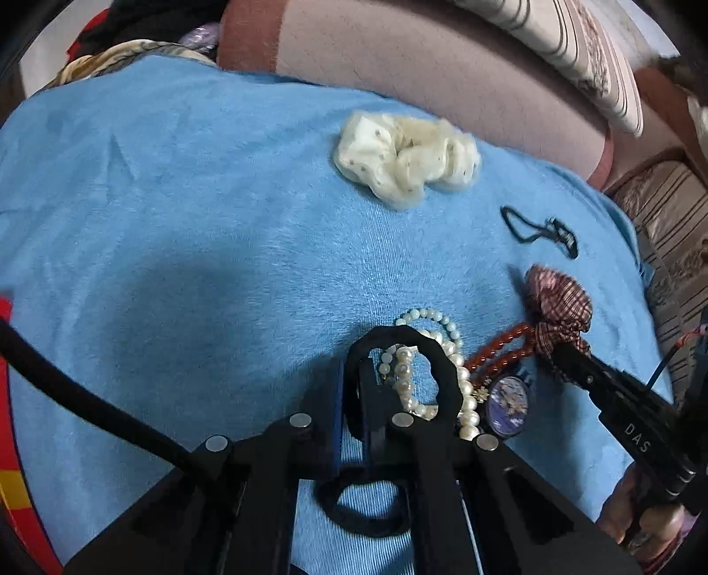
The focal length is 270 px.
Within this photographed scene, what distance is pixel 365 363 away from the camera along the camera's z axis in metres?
0.115

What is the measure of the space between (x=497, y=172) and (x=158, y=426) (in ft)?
1.236

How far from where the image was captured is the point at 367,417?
82 mm

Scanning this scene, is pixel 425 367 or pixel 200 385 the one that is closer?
pixel 200 385

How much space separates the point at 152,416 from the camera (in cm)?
9.2

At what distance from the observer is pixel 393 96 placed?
0.304 metres

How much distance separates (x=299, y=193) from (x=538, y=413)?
0.226 m

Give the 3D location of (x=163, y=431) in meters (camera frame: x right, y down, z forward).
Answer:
(-0.086, 0.062, 0.092)

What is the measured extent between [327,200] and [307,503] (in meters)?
0.174

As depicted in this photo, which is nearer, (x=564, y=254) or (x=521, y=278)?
(x=521, y=278)

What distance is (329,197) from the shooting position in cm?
17.1

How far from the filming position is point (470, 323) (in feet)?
0.529

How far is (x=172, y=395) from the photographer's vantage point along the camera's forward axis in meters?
0.100

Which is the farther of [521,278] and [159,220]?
[521,278]

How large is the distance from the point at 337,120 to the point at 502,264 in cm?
19.6

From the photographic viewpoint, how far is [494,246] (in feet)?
0.649

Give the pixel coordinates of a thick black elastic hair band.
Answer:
(437,358)

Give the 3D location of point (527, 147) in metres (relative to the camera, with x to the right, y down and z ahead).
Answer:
(0.309, -0.263, 0.351)
